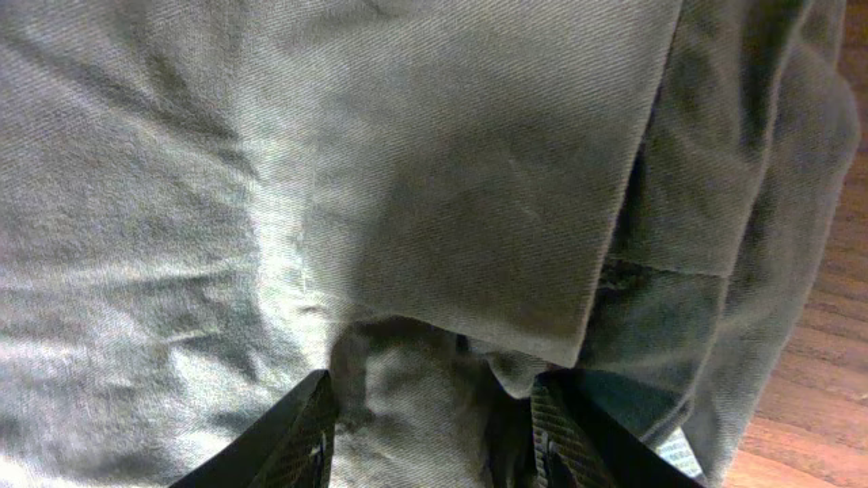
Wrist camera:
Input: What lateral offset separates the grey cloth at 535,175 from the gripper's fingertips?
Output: 0.7 in to the right
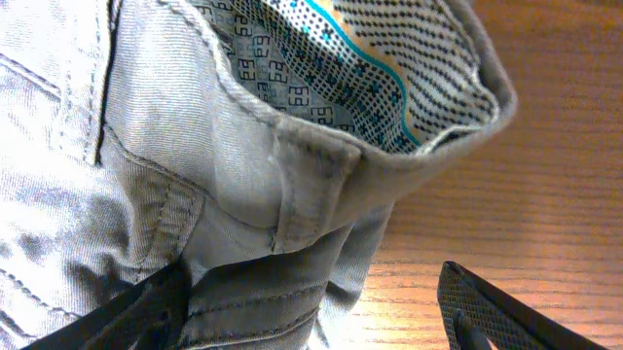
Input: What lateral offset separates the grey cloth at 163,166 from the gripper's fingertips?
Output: 1.9 in to the left
